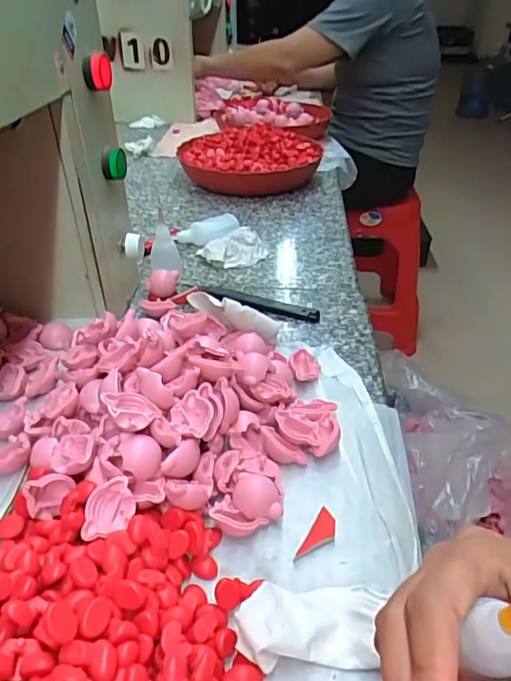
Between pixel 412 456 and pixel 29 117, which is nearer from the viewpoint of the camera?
pixel 29 117

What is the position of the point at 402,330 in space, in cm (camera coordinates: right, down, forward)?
(48.3, -3.2, 170.3)

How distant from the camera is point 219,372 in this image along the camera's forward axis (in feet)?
1.190

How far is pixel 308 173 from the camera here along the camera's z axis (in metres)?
0.858

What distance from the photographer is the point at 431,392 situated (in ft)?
4.350

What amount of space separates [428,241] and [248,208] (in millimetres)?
1678

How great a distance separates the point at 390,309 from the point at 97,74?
55.20 inches

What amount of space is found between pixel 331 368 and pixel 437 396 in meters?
0.958

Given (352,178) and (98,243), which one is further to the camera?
(352,178)

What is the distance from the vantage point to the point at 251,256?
64.6 cm

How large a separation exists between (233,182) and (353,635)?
27.09 inches

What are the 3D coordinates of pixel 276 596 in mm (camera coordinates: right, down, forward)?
(11, 133, 270)

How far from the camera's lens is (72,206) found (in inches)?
16.96

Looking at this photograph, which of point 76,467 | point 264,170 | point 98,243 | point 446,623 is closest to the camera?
point 446,623

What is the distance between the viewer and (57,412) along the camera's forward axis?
1.159 ft

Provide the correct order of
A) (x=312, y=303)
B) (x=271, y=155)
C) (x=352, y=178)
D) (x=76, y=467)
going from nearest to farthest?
(x=76, y=467) → (x=312, y=303) → (x=271, y=155) → (x=352, y=178)

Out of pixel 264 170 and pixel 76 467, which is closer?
pixel 76 467

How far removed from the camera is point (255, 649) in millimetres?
248

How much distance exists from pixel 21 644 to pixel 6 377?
0.228 meters

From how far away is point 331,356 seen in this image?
18.61 inches

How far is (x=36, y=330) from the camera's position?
1.479 feet

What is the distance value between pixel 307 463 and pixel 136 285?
32.3 cm

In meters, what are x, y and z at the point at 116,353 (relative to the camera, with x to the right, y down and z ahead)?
(-0.100, 0.010, 0.373)
